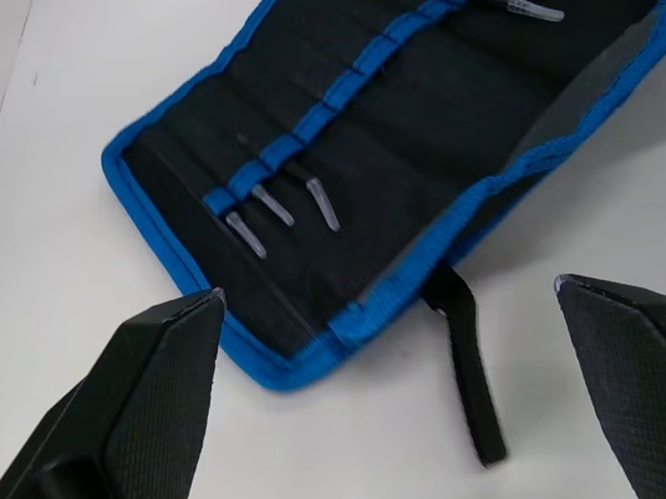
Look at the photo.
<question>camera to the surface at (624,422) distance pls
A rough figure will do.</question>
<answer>The depth is 8 centimeters.</answer>
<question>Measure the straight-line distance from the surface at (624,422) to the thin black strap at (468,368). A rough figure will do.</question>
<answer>That's roughly 5 centimeters.</answer>
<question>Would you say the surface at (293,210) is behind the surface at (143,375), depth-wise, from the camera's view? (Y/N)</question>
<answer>Y.</answer>
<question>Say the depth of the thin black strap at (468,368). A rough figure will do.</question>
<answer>I'd say 13 centimeters.</answer>
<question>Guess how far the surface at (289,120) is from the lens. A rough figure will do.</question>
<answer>21 centimeters or so.</answer>
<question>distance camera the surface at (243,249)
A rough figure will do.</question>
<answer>I'd estimate 19 centimeters.</answer>
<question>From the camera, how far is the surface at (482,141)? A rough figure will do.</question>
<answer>Somewhere near 17 centimeters.</answer>
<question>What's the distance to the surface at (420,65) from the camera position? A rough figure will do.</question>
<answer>Its depth is about 19 centimeters.</answer>
